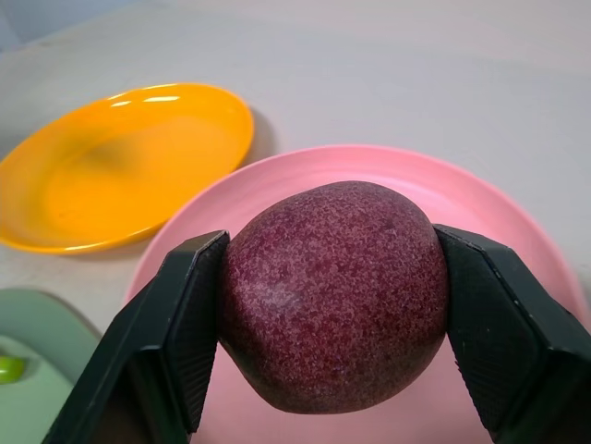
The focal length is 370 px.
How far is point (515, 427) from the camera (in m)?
0.064
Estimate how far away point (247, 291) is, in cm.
7.8
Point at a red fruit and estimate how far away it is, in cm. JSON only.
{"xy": [334, 294], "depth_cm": 7.4}
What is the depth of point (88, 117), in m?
0.328
